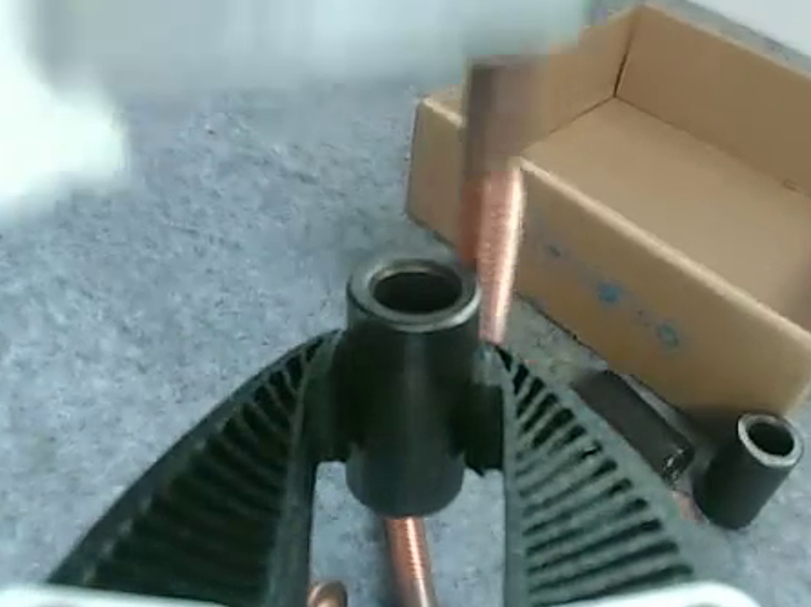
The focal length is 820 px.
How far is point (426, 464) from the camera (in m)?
0.117
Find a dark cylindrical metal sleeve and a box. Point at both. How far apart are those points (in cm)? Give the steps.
Dark cylindrical metal sleeve: pixel (757, 458), depth ≈ 21.3 cm
Box: pixel (730, 209), depth ≈ 34.4 cm
Difference across the image ≈ 7.3 cm
Depth difference = 34.4 - 21.3 = 13.1 cm
Straight-line distance = √(difference across the image² + depth difference²) = √(7.3² + 13.1²) = 15.0 cm
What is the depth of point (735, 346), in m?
0.231
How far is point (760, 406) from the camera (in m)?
0.234
